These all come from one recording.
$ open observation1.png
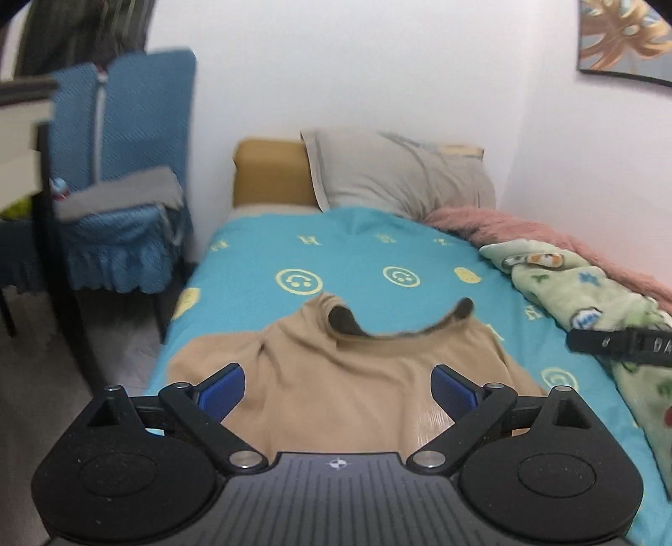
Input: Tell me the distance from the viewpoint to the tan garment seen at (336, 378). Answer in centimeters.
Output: 28.4 cm
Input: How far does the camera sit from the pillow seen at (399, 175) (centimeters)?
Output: 85.3 cm
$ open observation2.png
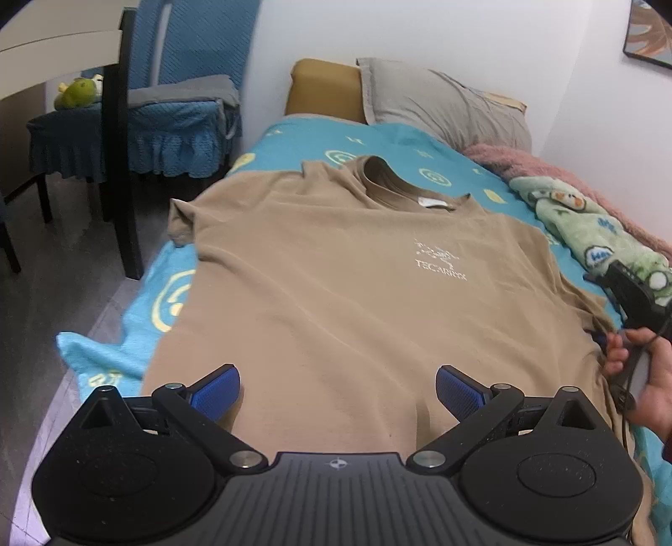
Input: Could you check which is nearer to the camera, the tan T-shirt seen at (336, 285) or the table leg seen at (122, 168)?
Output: the tan T-shirt
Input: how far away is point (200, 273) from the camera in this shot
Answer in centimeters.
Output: 24.8 cm
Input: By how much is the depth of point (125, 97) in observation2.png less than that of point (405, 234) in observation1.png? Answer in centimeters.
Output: 30.0 cm
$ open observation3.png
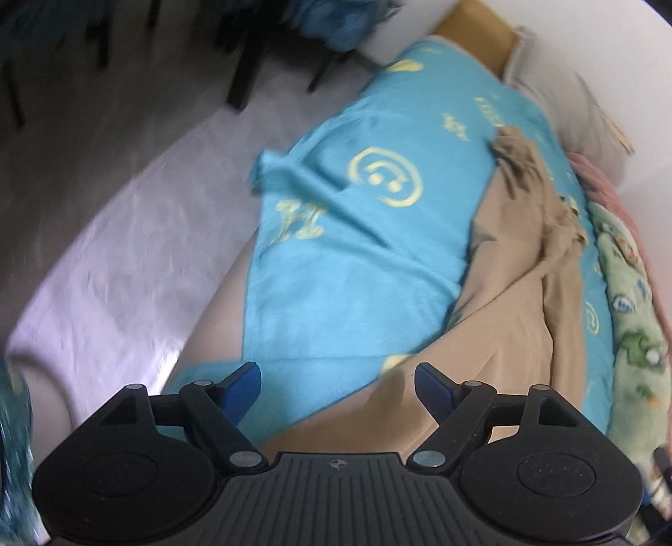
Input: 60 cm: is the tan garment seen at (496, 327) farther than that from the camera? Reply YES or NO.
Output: NO
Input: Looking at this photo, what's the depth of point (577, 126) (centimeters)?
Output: 71.6 cm
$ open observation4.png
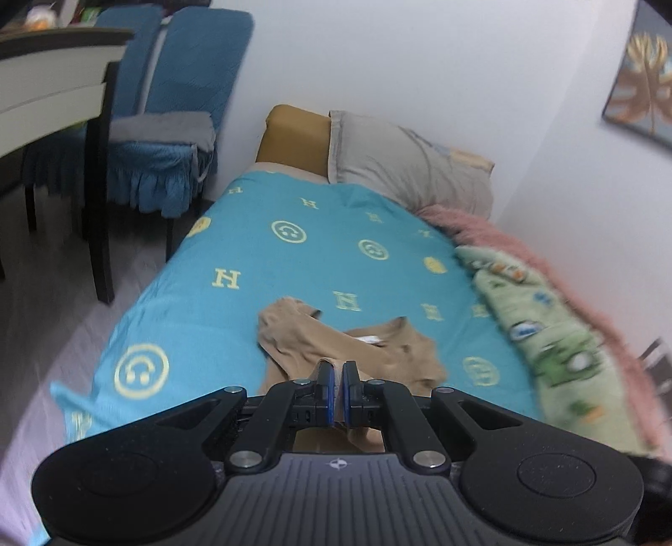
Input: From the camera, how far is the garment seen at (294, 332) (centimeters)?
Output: 36.6 cm
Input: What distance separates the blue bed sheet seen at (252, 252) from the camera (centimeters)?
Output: 55.1 cm
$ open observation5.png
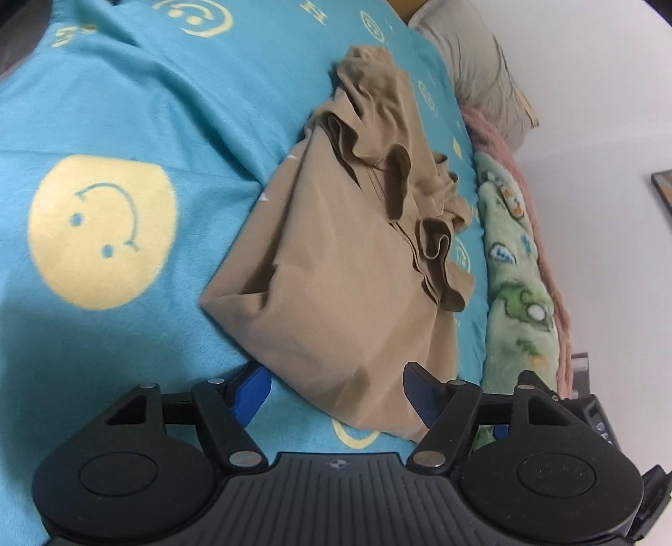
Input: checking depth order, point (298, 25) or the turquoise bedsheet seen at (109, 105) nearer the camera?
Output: the turquoise bedsheet seen at (109, 105)
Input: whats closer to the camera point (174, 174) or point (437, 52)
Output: point (174, 174)
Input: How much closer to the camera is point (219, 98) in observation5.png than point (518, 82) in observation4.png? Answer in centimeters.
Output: 77.3 cm
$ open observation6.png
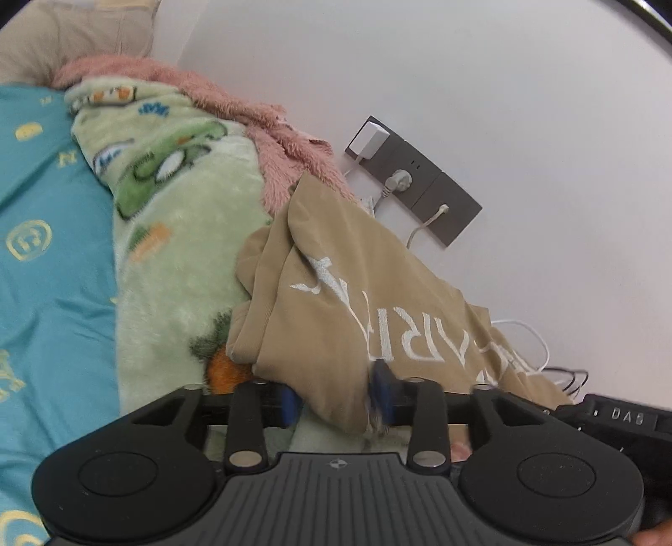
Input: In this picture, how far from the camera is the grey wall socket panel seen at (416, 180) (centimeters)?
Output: 47.6 cm
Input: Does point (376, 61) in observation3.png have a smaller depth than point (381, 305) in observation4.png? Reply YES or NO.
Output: NO
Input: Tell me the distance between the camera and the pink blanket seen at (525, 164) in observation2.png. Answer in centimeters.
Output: 74.3 cm
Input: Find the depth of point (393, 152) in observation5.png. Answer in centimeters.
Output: 24.2 cm
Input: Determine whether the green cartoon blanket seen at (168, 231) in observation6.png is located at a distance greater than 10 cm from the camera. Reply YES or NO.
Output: YES
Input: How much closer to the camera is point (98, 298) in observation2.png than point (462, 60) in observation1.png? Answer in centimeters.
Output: 21.0 cm
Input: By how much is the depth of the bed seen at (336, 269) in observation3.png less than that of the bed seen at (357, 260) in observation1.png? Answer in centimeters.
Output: 34.2 cm
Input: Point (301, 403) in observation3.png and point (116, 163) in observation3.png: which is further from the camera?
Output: point (116, 163) in observation3.png
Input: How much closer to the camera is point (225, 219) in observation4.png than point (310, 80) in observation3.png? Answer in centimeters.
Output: 28.7 cm
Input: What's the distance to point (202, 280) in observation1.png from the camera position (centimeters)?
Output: 45.0 cm
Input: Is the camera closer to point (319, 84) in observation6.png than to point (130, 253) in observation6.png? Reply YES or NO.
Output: NO
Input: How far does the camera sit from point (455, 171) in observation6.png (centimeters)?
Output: 44.4 cm
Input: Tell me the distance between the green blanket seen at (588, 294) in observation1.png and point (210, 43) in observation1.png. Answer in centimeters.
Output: 129.5 cm
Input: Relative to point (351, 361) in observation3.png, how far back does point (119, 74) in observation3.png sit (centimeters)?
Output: 37.8 cm
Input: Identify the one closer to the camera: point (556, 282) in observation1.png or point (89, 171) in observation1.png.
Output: point (556, 282) in observation1.png
